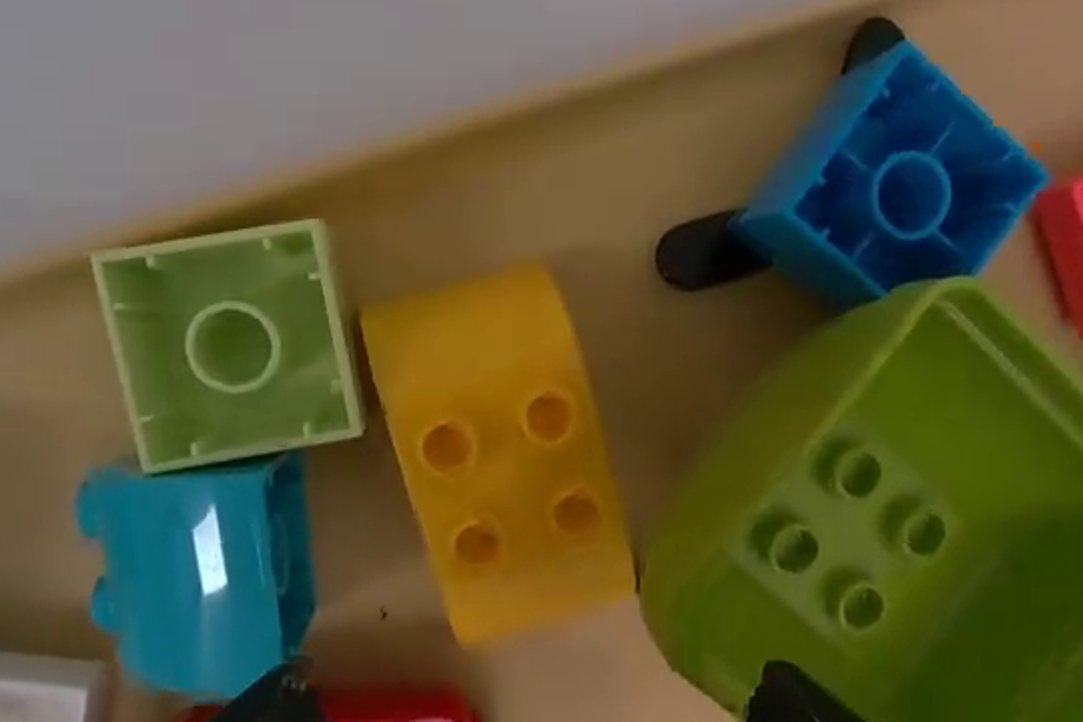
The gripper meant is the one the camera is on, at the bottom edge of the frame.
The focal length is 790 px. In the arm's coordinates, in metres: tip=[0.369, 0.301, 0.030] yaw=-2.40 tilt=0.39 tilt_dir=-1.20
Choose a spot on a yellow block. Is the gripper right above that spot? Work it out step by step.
Yellow block: at (508, 454)
Going straight down, the gripper lands at: (502, 615)
Gap right in the image ≈ 0.002 m
Gap up in the image ≈ 0.027 m
Image right, in the arm's axes = (cos(yaw), sin(yaw)) = (cos(-2.40), sin(-2.40)) = (-0.737, -0.675)
Image up, in the arm's axes = (-sin(yaw), cos(yaw)) = (0.675, -0.737)
Move = gap right * image right + gap up * image up = 0.002 * (-0.737, -0.675) + 0.027 * (0.675, -0.737) = (0.017, -0.021) m
New position = tip + move = (0.369, 0.301) + (0.017, -0.021) = (0.386, 0.280) m
Length of the move = sqrt(0.017^2 + (-0.021)^2) = 0.027 m
Lined up (within 0.02 m)? 0.027 >= 0.02, so no
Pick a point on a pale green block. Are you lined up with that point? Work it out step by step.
Pale green block: at (231, 343)
Going straight down, the gripper lands at: (502, 615)
Gap right in the image ≈ -0.041 m
Gap up in the image ≈ 0.044 m
Image right, in the arm's axes = (cos(yaw), sin(yaw)) = (cos(-2.40), sin(-2.40)) = (-0.737, -0.675)
Image up, in the arm's axes = (-sin(yaw), cos(yaw)) = (0.675, -0.737)
Move = gap right * image right + gap up * image up = -0.041 * (-0.737, -0.675) + 0.044 * (0.675, -0.737) = (0.060, -0.005) m
New position = tip + move = (0.369, 0.301) + (0.060, -0.005) = (0.429, 0.296) m
Length of the move = sqrt(0.060^2 + (-0.005)^2) = 0.060 m
Lined up (within 0.02 m)? 0.060 >= 0.02, so no
